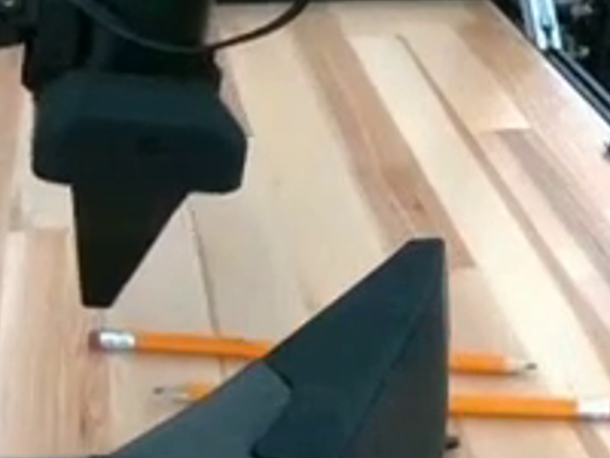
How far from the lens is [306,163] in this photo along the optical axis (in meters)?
0.585

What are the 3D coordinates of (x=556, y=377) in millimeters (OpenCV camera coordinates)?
(112, 66, 436)

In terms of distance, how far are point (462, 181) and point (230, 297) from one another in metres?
0.164

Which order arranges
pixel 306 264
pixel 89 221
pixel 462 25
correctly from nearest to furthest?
pixel 89 221 < pixel 306 264 < pixel 462 25

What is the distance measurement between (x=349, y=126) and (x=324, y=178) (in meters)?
0.063

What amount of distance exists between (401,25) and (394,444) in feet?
2.348

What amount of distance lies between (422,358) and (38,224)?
18.40 inches

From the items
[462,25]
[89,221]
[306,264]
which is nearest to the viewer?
[89,221]

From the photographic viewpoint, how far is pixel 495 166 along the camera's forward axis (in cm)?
58.6

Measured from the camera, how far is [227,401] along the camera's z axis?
0.073 metres

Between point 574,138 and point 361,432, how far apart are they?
1.908ft

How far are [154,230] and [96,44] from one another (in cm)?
9.0

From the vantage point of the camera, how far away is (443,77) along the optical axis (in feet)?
2.254

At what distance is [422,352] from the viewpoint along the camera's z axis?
84 mm

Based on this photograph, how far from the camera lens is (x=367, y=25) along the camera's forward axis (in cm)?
76.2

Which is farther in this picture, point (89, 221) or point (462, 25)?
point (462, 25)

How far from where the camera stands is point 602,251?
51.4 centimetres

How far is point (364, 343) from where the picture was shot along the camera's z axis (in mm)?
80

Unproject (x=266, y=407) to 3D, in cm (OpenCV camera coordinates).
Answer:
(-0.2, 1.2, 7.1)

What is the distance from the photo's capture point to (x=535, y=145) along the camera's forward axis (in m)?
0.609

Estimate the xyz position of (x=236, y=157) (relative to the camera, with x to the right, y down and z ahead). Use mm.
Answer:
(-20, -23, 314)

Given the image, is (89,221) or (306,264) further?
(306,264)
